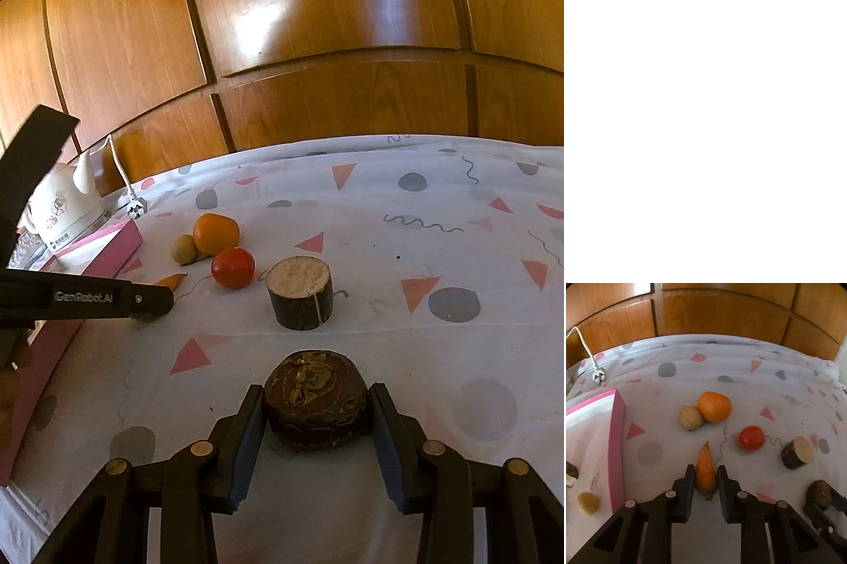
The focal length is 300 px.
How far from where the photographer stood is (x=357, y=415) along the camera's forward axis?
3.67 inches

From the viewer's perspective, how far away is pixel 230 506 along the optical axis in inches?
2.29

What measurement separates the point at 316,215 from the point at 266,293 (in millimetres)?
107

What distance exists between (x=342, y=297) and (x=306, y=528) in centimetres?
12.4

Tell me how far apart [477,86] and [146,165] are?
1.911 ft

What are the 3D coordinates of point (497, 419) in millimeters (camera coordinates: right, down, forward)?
(85, 54, 85)

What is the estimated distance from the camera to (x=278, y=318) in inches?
6.32

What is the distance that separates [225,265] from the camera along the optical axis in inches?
7.69

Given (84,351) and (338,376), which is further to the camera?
(84,351)

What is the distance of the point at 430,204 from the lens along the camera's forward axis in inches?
9.20

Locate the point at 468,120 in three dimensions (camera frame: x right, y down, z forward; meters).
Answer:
(0.262, -0.249, 0.324)

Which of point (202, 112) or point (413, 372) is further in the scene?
point (202, 112)

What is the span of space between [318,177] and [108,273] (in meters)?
0.231

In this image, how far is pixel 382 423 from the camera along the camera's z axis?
0.276 ft

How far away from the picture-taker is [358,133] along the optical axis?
0.393 meters

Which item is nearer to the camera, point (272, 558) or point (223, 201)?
point (272, 558)

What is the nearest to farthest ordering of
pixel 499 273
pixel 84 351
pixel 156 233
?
pixel 499 273 < pixel 84 351 < pixel 156 233

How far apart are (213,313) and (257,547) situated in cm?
13.8

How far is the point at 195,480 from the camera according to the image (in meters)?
0.060

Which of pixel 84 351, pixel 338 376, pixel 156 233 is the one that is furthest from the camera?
pixel 156 233

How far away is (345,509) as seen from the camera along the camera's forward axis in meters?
0.078

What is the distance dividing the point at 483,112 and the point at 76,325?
0.554 meters

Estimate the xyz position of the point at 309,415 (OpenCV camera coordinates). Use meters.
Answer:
(0.009, 0.045, 0.092)
